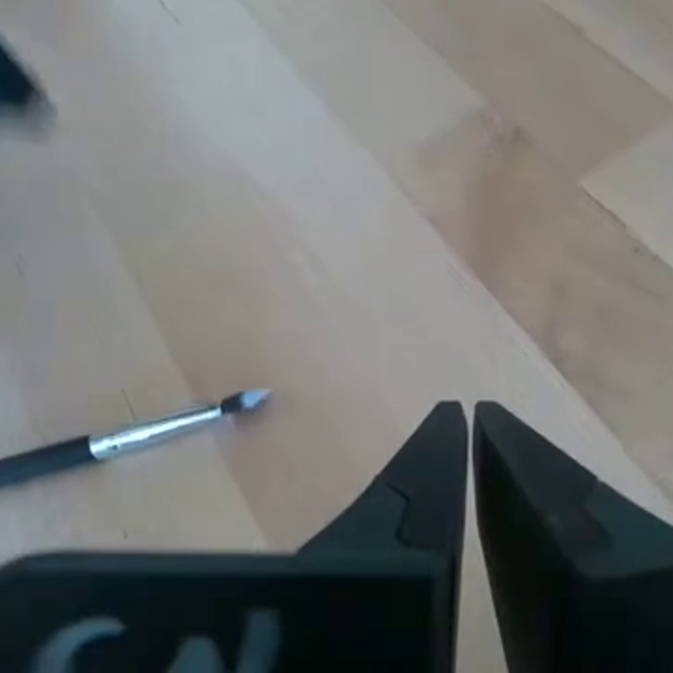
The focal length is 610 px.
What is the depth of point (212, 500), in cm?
17.4
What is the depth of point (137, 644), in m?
0.04
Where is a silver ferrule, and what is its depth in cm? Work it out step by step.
Location: (141, 436)
Edges: (90, 451), (221, 412)
Span in the image = √((221 - 90)² + (451 - 412)²) = 137 px
Actual span ≈ 4.2 cm
Depth = focal length × actual span / span in the image = 610 × 4.2 / 137 = 18.7 cm
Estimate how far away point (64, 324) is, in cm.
20.9
